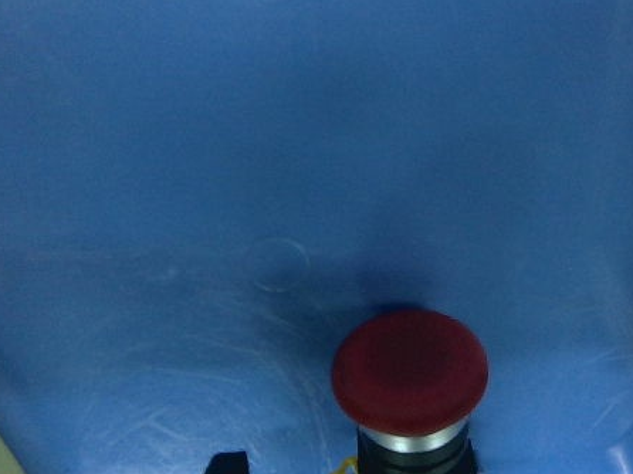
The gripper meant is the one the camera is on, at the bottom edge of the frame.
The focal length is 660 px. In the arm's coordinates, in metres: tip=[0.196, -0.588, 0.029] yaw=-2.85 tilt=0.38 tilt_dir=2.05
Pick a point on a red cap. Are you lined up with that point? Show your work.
Red cap: at (410, 369)
Going straight down, the gripper lands at: (444, 455)
Offset right in the picture ~ -0.007 m
Offset up in the picture ~ 0.020 m
Picture right, in the arm's axes = (cos(yaw), sin(yaw)) = (cos(-2.85), sin(-2.85)) = (-0.958, -0.287)
Picture up, in the arm's axes = (-sin(yaw), cos(yaw)) = (0.287, -0.958)
Move = offset right * picture right + offset up * picture up = -0.007 * (-0.958, -0.287) + 0.020 * (0.287, -0.958) = (0.012, -0.017) m
New position = tip + move = (0.196, -0.588) + (0.012, -0.017) = (0.208, -0.605) m
Distance to move = sqrt(0.012**2 + (-0.017)**2) = 0.021 m
Lined up (within 0.02 m)? 0.021 >= 0.02, so no
